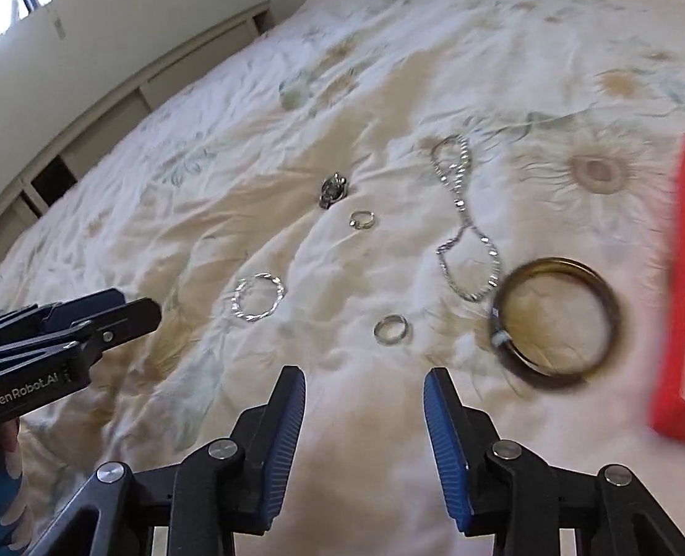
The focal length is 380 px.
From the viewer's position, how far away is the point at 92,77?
1117 mm

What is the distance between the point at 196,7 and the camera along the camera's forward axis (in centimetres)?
140.3

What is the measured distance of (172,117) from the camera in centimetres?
75.4

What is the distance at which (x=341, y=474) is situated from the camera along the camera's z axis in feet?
0.566

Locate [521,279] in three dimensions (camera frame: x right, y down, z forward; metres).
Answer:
(0.102, 0.001, 0.200)

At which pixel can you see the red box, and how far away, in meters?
[682,290], 0.132 meters

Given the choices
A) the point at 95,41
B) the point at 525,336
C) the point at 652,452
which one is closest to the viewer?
the point at 652,452

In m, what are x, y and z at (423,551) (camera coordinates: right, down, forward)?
(0.035, 0.123, 0.136)

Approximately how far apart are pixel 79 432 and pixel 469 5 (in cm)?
97.0

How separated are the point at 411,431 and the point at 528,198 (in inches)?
6.83

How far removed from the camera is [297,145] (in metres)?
0.358

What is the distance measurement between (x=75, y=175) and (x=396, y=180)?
1.478m

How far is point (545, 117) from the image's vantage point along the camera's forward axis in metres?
0.298

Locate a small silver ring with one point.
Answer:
(392, 329)

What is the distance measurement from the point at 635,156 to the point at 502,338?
0.668 feet

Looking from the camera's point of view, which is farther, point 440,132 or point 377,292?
point 440,132

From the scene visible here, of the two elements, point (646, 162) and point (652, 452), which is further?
point (646, 162)

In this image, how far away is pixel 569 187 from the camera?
23.5 centimetres

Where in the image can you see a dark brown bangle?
[555, 324]

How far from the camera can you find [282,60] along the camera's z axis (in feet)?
2.408
